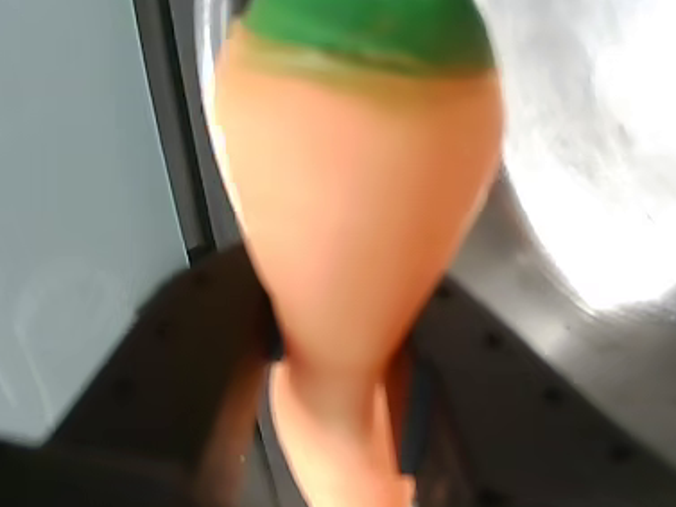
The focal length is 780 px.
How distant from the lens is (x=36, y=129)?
42.5 centimetres

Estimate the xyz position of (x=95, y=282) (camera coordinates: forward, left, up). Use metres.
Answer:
(0.476, 0.155, -0.017)

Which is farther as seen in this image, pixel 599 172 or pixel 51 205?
pixel 51 205

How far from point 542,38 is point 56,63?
294mm

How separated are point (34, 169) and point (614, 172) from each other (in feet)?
1.086

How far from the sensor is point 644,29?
0.222 metres

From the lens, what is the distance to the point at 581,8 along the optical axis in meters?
0.233

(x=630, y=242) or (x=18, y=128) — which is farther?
(x=18, y=128)

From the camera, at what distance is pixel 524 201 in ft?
0.901

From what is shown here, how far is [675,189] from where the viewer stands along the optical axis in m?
0.237

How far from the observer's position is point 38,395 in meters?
0.469

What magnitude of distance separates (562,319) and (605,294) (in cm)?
1.8

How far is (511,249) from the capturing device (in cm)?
27.8

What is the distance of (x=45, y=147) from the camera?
1.416 ft

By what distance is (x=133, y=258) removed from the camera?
19.21 inches

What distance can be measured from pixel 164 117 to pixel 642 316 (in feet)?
1.025

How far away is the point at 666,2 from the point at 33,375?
0.420 meters

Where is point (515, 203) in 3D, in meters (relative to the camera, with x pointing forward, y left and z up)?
(0.277, -0.064, 0.019)

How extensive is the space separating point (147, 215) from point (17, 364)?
12.9 cm

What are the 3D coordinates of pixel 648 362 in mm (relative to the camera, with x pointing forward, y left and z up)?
(251, -108, -37)
